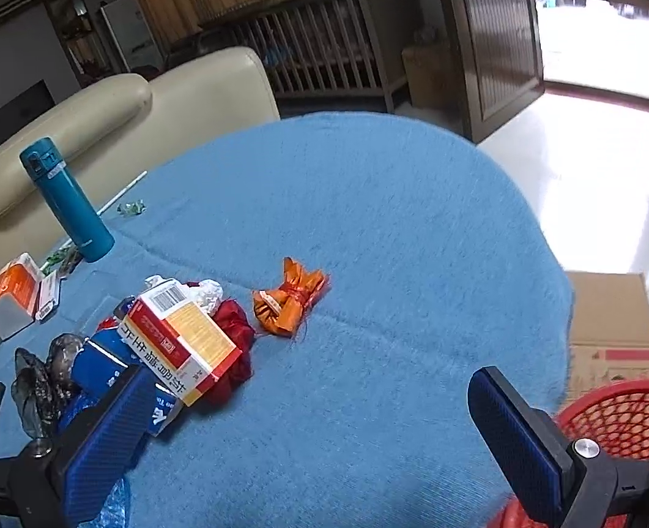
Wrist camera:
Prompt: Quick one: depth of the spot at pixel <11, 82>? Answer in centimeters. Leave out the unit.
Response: 272.4

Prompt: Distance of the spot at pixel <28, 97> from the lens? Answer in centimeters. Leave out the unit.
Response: 288.3

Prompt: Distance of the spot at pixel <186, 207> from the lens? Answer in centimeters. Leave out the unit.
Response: 58.0

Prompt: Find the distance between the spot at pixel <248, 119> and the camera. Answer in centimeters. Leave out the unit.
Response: 99.0

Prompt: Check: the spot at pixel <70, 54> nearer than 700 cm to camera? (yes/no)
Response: yes

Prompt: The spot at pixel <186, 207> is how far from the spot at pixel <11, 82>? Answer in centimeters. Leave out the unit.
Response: 434.4

